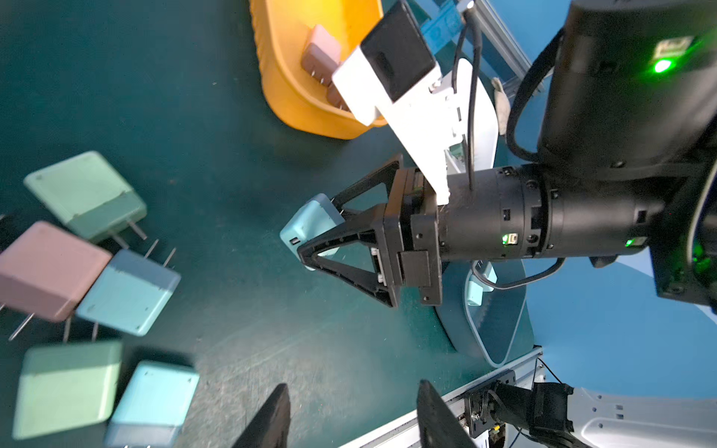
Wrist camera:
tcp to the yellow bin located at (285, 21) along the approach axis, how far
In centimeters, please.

30.7

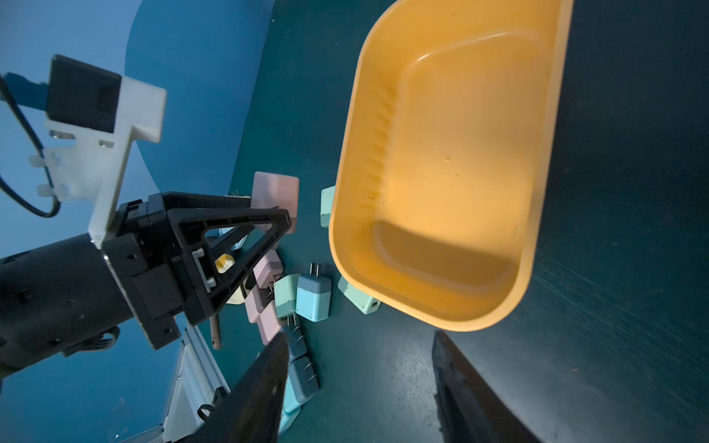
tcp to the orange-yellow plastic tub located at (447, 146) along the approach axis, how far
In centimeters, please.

18.3

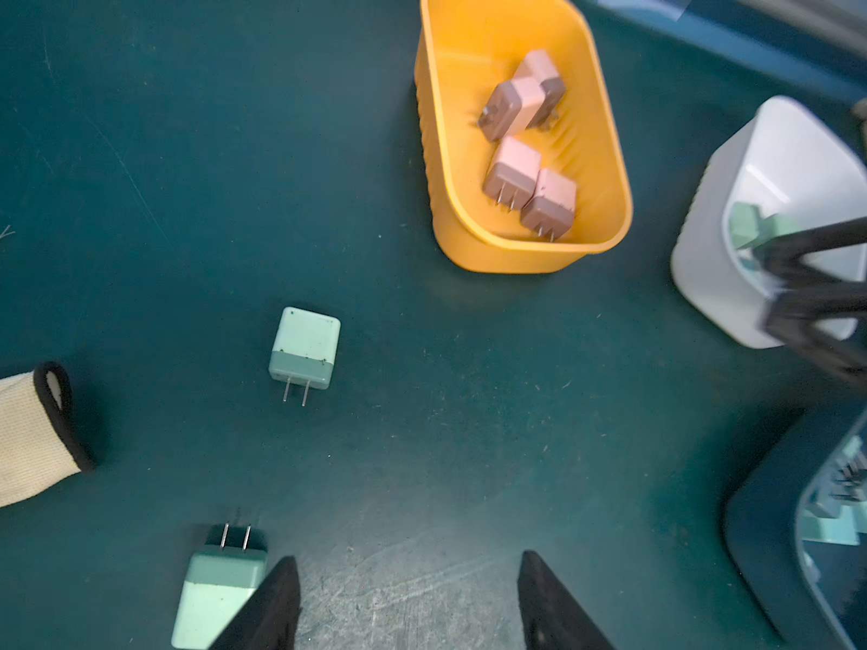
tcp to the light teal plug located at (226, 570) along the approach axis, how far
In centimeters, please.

6.9

